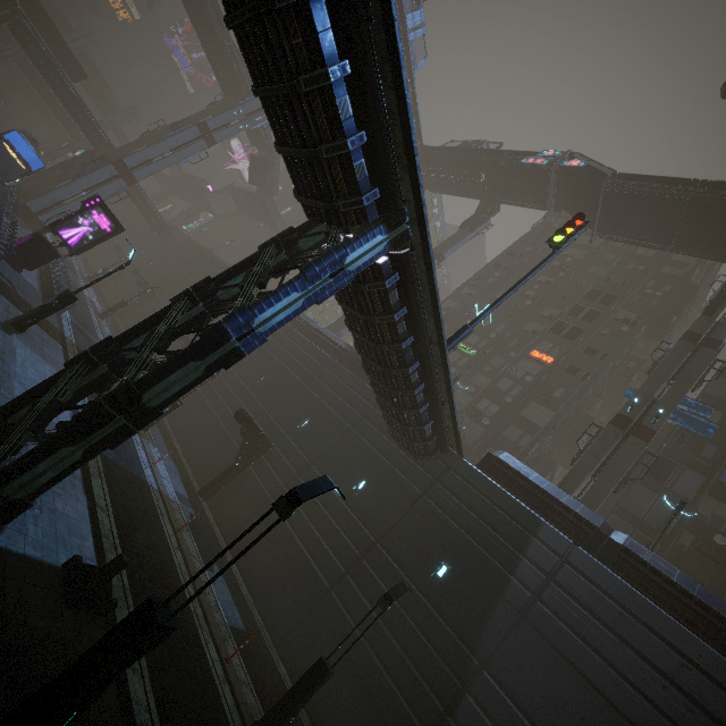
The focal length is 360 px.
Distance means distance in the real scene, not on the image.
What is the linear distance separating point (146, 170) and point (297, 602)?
131 feet

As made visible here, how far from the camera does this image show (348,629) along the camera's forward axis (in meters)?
15.0

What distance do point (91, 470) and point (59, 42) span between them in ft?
197

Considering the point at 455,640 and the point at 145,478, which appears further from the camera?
the point at 145,478

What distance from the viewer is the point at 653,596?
13.8 meters

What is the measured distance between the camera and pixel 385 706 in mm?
13133

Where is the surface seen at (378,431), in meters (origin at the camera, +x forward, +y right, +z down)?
(21.38, 0.90, 4.04)

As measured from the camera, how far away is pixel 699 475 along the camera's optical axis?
24031mm

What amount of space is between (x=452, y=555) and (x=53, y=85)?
62294 mm

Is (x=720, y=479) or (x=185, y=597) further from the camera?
(x=720, y=479)

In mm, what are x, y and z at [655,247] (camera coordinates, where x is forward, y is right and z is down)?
(30922, 24882, -9808)

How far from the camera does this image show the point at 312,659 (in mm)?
14836

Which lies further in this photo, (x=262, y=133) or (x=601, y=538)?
(x=262, y=133)

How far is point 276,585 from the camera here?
17.2 m

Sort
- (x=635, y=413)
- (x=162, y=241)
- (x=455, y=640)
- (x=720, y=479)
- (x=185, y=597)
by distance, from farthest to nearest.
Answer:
(x=162, y=241), (x=720, y=479), (x=635, y=413), (x=455, y=640), (x=185, y=597)

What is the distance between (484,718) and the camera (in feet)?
40.3

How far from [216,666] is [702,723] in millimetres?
14736

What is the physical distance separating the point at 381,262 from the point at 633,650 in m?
15.7

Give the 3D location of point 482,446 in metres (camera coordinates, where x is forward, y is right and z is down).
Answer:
(31.16, 10.27, 7.16)

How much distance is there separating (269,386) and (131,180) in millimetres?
26426

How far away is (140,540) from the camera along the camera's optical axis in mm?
11914

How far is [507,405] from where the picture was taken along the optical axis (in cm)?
3150

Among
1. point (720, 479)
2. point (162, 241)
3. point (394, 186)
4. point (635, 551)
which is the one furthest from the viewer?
point (162, 241)
